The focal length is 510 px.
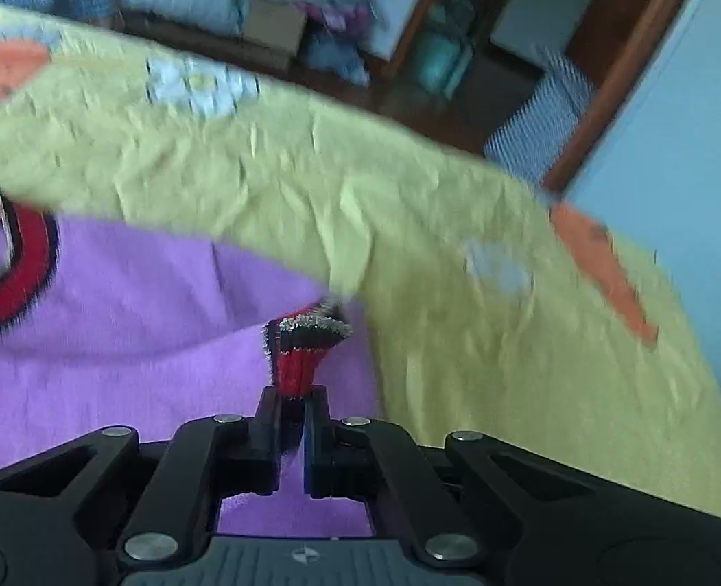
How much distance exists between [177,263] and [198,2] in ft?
4.887

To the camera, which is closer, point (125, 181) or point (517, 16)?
point (125, 181)

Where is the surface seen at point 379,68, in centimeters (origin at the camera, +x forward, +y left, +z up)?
(211.3, -9.9, 99.1)

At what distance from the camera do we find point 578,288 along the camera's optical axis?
425 millimetres

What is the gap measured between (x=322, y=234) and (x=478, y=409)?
0.154m

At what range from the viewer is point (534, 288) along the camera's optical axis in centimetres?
39.6

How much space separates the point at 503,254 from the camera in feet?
1.346

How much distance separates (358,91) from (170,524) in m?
2.069

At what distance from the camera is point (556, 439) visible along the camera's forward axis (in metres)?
0.299

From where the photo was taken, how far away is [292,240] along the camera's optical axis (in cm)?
32.6

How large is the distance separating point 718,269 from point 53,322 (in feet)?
3.068

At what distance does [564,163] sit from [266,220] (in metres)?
1.109

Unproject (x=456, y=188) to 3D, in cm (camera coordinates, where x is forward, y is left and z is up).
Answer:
(45.1, -8.8, 9.4)

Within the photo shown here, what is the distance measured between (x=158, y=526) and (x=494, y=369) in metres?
0.281

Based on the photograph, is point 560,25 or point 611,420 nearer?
point 611,420

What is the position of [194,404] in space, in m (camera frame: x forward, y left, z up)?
(0.221, 0.075, -0.052)

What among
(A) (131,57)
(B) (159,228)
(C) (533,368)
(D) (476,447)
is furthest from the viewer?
(A) (131,57)

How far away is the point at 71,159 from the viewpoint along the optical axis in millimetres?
295

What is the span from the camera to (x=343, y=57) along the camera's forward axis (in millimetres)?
1874

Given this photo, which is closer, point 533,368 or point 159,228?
point 159,228

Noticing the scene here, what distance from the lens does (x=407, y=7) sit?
6.282 ft

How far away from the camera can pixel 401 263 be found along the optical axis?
1.145ft

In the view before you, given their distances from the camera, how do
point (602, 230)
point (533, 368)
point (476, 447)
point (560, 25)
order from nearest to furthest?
point (476, 447) < point (533, 368) < point (602, 230) < point (560, 25)
